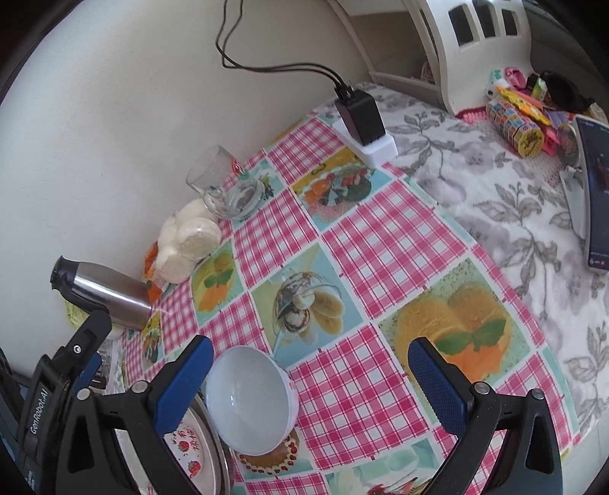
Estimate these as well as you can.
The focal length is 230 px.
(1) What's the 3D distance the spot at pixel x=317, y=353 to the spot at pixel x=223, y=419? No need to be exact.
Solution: 13 cm
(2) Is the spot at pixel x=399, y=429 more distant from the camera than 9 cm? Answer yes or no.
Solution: yes
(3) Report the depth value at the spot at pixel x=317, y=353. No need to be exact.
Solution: 23 cm
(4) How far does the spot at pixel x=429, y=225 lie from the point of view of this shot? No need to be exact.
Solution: 22 cm
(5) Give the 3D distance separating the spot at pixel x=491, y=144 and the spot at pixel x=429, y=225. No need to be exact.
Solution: 17 cm
